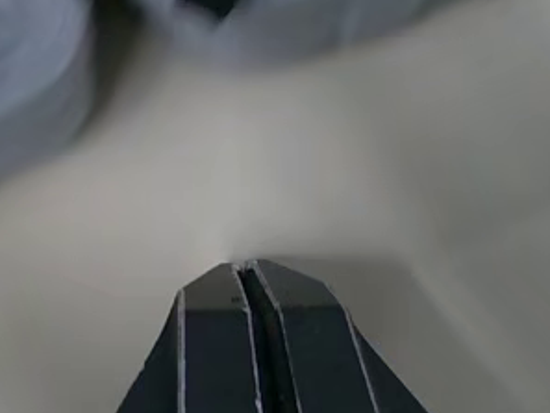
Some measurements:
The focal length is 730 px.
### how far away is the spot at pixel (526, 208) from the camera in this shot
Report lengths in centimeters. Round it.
11 cm

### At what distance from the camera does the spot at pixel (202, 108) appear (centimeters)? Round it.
12 cm

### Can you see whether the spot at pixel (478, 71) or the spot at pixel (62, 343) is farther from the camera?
the spot at pixel (478, 71)

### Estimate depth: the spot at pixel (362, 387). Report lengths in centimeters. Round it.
7 cm

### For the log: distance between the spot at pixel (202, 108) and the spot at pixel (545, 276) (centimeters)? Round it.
6 cm

